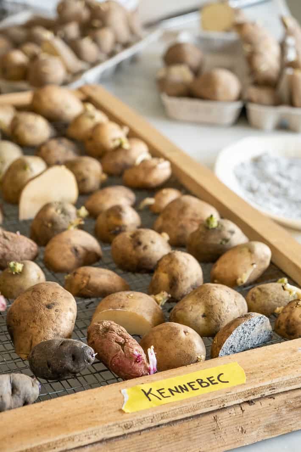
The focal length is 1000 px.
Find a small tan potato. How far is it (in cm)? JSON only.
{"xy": [209, 308], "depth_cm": 95.9}
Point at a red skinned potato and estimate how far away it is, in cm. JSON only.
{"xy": [118, 349], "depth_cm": 88.9}
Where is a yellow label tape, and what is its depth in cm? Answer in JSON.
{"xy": [182, 387], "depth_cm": 83.3}
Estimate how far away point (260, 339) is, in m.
0.94
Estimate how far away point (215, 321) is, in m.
0.96
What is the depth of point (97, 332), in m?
0.91
